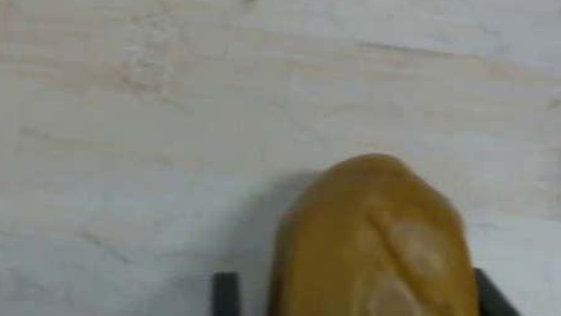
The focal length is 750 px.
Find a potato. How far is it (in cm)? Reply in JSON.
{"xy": [372, 282], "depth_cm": 16.4}
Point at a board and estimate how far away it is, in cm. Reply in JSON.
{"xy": [74, 108], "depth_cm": 20.8}
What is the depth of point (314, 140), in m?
0.211
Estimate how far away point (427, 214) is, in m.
0.173
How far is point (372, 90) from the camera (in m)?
0.215
